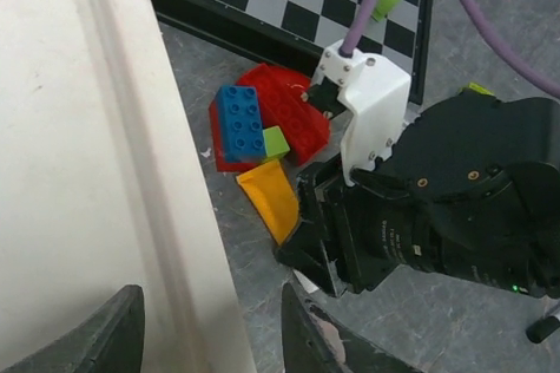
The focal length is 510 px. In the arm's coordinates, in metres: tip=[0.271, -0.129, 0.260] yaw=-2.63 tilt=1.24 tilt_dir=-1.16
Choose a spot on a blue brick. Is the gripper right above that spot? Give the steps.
Blue brick: at (241, 125)
Spot straight below the gripper: (208, 295)
Offset right in the image: about 0.084 m
Offset up in the image: about 0.191 m
Image right, in the arm's axes = (cos(yaw), sin(yaw)) = (cos(-2.63), sin(-2.63)) = (-0.872, -0.490)
Image up, in the arm's axes = (-sin(yaw), cos(yaw)) = (0.490, -0.872)
Move = offset right * image right + offset up * image up = 0.084 * (-0.872, -0.490) + 0.191 * (0.490, -0.872) = (0.020, -0.208) m
Goal = tip + move = (0.271, -0.129) + (0.020, -0.208) = (0.291, -0.337) m
Length of the move = sqrt(0.020^2 + (-0.208)^2) = 0.209 m
Lined up (within 0.02 m)? 0.209 >= 0.02, so no
